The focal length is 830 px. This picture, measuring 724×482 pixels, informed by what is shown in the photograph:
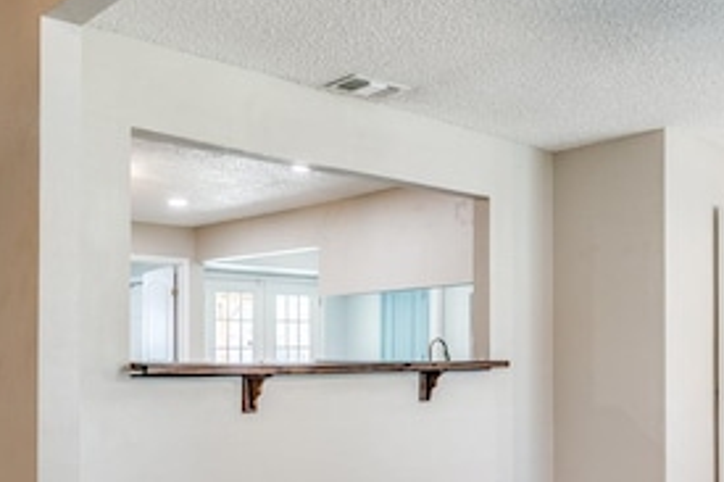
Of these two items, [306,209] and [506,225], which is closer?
[506,225]

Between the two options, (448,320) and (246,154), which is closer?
(246,154)

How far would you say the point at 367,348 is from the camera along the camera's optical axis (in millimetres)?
9218

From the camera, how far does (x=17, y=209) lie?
7.69 ft

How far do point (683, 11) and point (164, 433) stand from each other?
2632 mm

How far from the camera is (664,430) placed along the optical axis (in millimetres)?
4838

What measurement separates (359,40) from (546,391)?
2771 mm

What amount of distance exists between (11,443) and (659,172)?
13.1 ft

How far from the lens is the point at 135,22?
3.33 m

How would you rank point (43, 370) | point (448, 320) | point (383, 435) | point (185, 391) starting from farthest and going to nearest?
point (448, 320), point (383, 435), point (185, 391), point (43, 370)

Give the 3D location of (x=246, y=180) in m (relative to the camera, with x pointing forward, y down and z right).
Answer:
(5.99, -0.42, -0.85)

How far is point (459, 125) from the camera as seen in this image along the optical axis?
491cm

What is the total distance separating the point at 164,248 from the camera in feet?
26.5

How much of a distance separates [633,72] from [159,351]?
5647mm

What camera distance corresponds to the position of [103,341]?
325cm

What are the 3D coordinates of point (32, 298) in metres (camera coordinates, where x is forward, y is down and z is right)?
(2.21, 0.16, -0.92)

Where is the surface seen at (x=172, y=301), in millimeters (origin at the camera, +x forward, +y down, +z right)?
(8291, 630, -1959)

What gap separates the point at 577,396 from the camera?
5.27 meters

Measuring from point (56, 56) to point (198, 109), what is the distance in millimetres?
1362

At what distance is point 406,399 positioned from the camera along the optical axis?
451 cm

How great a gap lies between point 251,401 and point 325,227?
11.1 ft

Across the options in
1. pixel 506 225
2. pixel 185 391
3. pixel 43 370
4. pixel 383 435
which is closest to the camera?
pixel 43 370

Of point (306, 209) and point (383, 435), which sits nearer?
point (383, 435)
